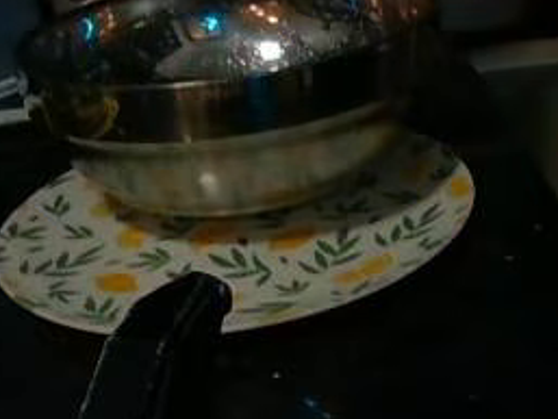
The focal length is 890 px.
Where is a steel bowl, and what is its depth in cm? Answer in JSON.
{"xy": [233, 94], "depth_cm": 29.8}
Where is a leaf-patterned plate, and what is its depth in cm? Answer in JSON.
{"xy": [74, 257], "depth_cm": 35.1}
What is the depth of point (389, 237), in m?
0.338
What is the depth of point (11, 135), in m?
0.498
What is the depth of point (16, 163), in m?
0.461
